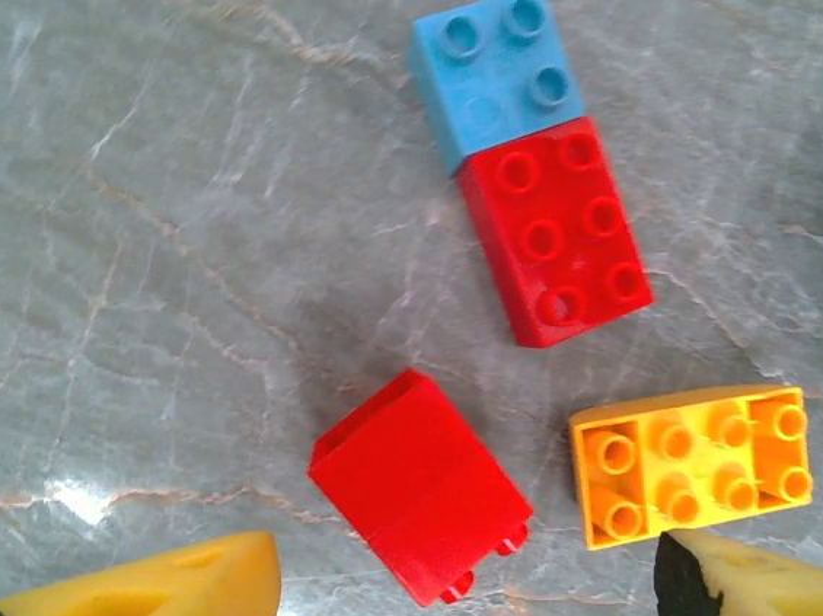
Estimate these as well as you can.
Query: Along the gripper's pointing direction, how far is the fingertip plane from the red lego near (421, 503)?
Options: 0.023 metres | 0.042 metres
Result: 0.023 metres
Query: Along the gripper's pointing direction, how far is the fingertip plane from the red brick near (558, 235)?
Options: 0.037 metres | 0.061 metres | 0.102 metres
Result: 0.061 metres
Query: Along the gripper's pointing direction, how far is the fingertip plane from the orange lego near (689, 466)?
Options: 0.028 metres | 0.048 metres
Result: 0.048 metres
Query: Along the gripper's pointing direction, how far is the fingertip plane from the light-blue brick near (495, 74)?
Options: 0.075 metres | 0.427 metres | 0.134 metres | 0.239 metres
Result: 0.075 metres
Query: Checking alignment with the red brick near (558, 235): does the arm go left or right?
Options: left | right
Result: right
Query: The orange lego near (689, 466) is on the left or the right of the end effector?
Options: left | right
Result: right
